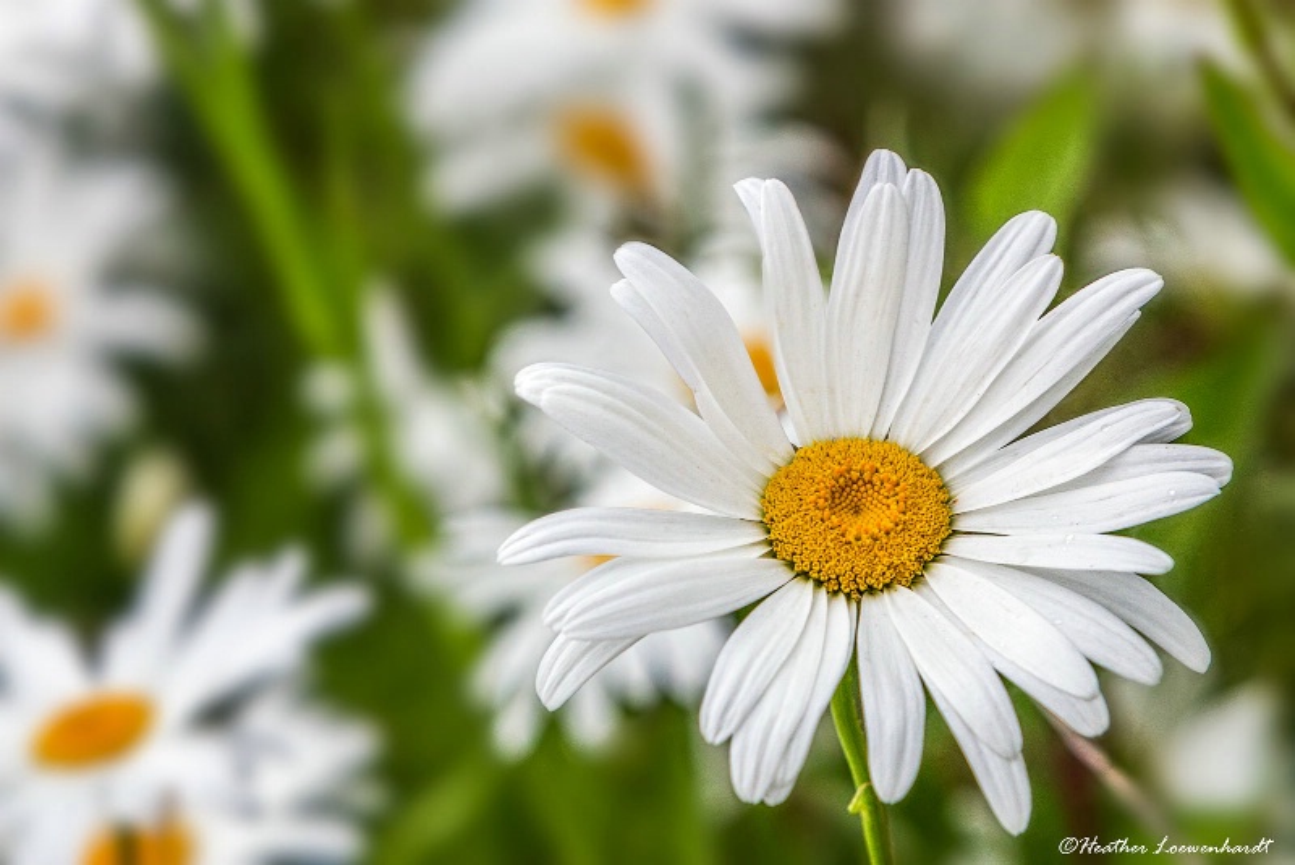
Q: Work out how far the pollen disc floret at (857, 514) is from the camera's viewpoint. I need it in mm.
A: Maybe 196 millimeters.
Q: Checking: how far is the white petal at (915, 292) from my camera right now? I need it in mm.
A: Somewhere near 205 millimeters.
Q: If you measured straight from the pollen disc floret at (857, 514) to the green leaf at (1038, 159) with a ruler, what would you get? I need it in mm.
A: Best guess: 79 millimeters.
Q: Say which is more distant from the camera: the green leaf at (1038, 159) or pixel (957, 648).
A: My answer is the green leaf at (1038, 159).
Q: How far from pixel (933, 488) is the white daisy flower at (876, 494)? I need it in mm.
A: It's about 7 millimeters.
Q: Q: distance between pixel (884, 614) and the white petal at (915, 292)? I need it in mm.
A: Approximately 34 millimeters.
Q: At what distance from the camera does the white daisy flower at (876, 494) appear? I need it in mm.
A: The depth is 205 millimeters.
